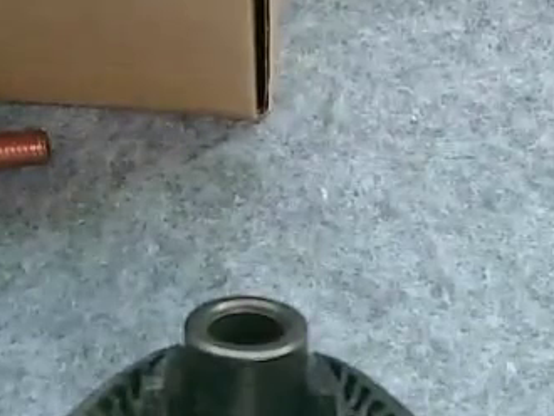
Q: For this image, determine the depth of the black sleeve at (240, 411). Roughly is fine. Write numbers in words.
A: Eleven centimetres
Q: camera to the spot at (370, 413) distance pls
Roughly is fine. Write numbers in words.
A: Eleven centimetres
Q: Find the depth of the spot at (472, 366). Roughly is fine. Write numbers in words.
A: Eighteen centimetres
